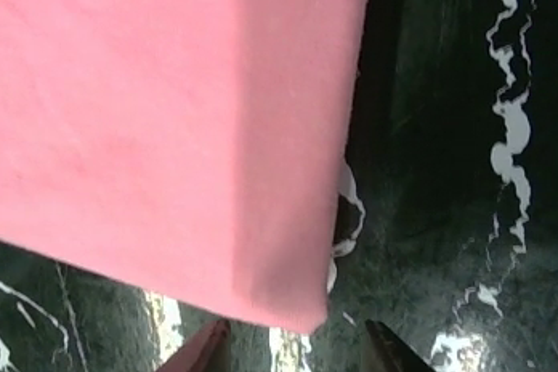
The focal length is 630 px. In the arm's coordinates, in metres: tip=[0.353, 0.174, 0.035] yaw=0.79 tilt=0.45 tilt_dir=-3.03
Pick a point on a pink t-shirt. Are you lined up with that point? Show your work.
Pink t-shirt: pixel (71, 52)
Spot straight below the gripper: (311, 301)
Offset right in the picture ≈ -0.059 m
Offset up in the picture ≈ 0.057 m
Picture right, in the arm's axes = (cos(yaw), sin(yaw)) = (cos(0.79), sin(0.79)) = (0.704, 0.710)
Picture up, in the arm's axes = (-sin(yaw), cos(yaw)) = (-0.710, 0.704)
Move = offset right × picture right + offset up × picture up = -0.059 × (0.704, 0.710) + 0.057 × (-0.710, 0.704) = (-0.082, -0.002) m
New position = tip + move = (0.353, 0.174) + (-0.082, -0.002) = (0.271, 0.172) m
Distance to move = √((-0.082)² + (-0.002)²) = 0.082 m
Lined up (within 0.02 m)? 0.082 ≥ 0.02, so no
